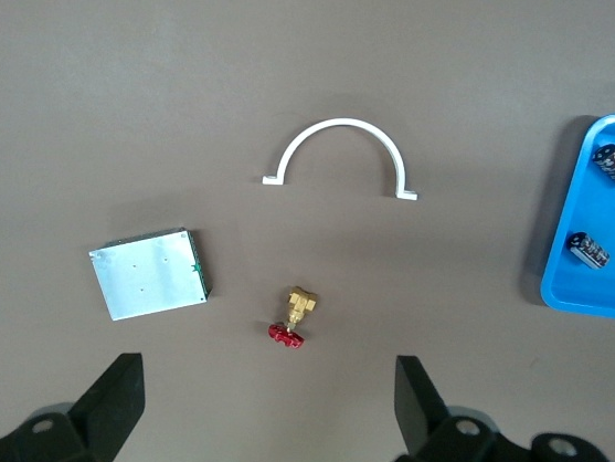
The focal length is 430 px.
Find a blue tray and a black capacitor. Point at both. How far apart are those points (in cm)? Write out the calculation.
Blue tray: pixel (610, 212), depth ≈ 57.7 cm
Black capacitor: pixel (581, 244), depth ≈ 55.7 cm
Offset across the image ≈ 6.8 cm
Depth offset = 57.7 − 55.7 = 2.0 cm
Distance = √(offset across the image² + depth offset²) = √(6.8² + 2.0²) = 7.1 cm
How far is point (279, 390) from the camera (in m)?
0.629
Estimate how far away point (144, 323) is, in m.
0.602
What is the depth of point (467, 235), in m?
0.583
